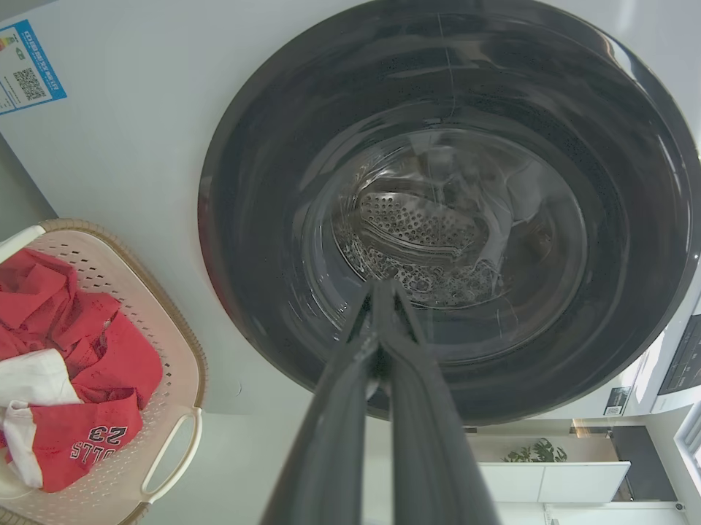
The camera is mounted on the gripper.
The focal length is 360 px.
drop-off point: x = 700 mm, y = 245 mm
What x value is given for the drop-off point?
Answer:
700 mm
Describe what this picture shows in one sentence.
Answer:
A gripper points at the round, dark-rimmed door of a white front-loading washing machine, with a pale basket of red and white clothes beside it.
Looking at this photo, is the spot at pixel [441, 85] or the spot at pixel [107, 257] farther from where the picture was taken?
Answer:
The spot at pixel [107, 257]
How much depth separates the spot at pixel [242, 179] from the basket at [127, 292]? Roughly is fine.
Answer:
3 inches
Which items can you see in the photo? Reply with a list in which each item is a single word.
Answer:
Washer, gripper, basket, clothes, sticker, plant, cabinet
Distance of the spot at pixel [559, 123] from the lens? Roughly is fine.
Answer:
11 inches
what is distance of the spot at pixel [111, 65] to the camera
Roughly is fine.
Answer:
13 inches
